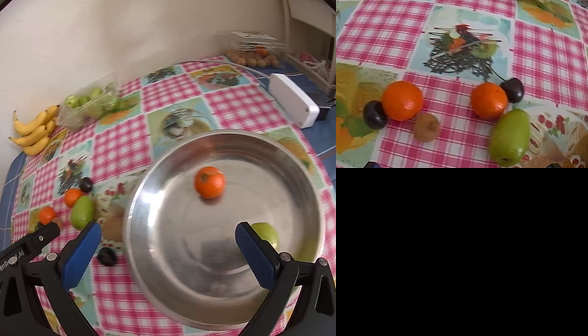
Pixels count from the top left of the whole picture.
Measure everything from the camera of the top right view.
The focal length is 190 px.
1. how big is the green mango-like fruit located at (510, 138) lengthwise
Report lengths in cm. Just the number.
5.4
